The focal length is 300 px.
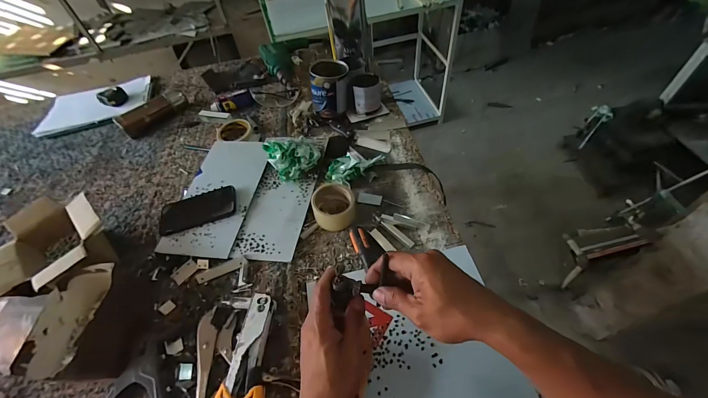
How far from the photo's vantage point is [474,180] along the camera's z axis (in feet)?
6.595

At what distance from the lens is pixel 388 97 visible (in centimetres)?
89.0

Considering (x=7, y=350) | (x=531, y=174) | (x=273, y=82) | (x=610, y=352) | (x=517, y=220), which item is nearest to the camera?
(x=7, y=350)

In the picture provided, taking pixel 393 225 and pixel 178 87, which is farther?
pixel 178 87

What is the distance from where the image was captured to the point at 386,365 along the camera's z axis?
453mm

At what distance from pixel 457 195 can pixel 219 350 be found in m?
1.763

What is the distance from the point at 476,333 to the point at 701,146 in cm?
233.9

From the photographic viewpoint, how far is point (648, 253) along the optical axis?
0.970m

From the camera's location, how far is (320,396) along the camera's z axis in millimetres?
295

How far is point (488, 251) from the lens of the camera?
5.362 feet

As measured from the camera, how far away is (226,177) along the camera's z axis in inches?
28.09

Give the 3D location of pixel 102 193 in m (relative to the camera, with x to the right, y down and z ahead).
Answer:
(-0.648, -0.015, 0.776)

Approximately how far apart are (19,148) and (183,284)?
87.3 cm

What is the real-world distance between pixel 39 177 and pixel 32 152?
14.6 centimetres

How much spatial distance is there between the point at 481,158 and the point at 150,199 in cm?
191.0

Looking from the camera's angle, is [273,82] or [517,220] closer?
[273,82]

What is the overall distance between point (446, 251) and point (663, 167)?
1.823 meters

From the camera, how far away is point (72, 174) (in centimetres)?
83.5

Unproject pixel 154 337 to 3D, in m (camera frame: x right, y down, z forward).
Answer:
(-0.328, 0.229, 0.497)

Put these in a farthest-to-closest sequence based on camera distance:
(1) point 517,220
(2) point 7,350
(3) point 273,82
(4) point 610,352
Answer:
(1) point 517,220
(4) point 610,352
(3) point 273,82
(2) point 7,350

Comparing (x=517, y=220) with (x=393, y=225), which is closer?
(x=393, y=225)

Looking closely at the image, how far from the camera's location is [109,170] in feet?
2.713

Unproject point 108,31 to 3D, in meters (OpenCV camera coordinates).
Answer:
(-1.611, -1.100, 1.980)
